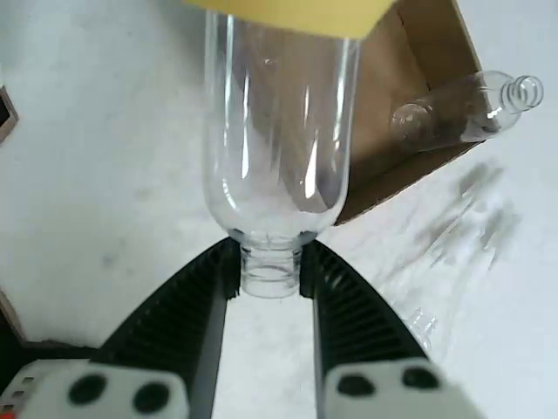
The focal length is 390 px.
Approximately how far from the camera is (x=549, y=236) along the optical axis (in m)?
0.406

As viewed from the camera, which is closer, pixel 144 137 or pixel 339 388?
pixel 339 388

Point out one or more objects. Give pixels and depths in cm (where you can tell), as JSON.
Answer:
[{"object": "cardboard box", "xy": [432, 51], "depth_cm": 31.0}, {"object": "uncapped clear bottle", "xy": [280, 131]}]

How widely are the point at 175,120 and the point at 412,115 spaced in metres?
0.179

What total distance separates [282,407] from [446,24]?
30.2cm

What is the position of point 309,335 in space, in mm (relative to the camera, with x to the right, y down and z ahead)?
(28, 101, 307)

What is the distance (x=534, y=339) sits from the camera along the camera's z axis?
0.387 meters

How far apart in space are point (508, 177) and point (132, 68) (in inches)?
14.11

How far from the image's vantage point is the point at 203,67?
0.970 ft

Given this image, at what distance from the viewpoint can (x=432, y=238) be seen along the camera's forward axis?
0.355 metres

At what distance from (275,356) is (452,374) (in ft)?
0.556

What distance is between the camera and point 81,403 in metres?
0.070

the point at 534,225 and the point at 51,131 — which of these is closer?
the point at 51,131

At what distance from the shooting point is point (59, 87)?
0.263 meters

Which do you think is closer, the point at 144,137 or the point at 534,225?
the point at 144,137

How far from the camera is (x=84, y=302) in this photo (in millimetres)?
257

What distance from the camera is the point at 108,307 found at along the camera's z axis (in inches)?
10.31

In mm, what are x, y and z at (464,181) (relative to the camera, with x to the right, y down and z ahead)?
(180, -23, 375)
